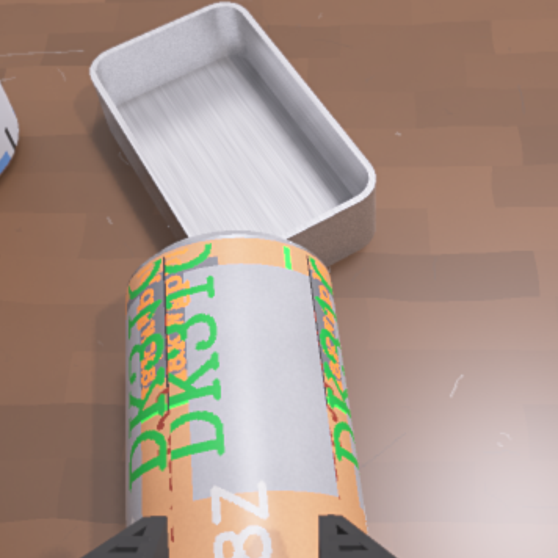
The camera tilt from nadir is 31°.
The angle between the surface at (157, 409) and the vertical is 54°.
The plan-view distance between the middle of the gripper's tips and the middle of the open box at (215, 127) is 0.14 m.
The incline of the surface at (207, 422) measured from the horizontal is 10°.
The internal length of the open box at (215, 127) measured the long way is 0.09 m.
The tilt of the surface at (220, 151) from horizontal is 0°.
